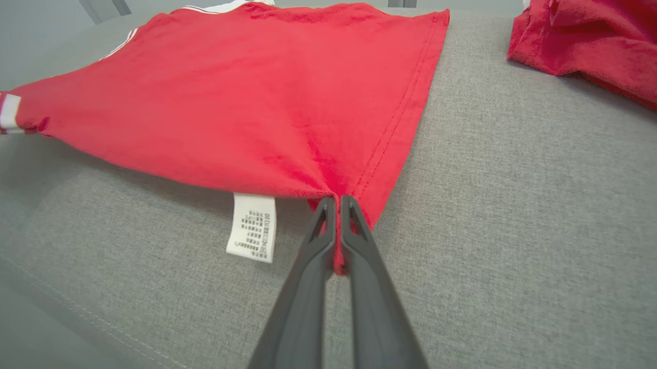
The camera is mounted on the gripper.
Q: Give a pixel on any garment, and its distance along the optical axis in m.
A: [267, 102], 0.212 m
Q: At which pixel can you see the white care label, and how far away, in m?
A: [252, 228], 0.121 m
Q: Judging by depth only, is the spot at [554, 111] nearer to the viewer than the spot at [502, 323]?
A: No
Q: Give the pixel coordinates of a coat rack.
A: Can't see any coat rack
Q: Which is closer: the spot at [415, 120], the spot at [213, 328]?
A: spot at [213, 328]
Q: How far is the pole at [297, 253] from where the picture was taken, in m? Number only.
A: Not found
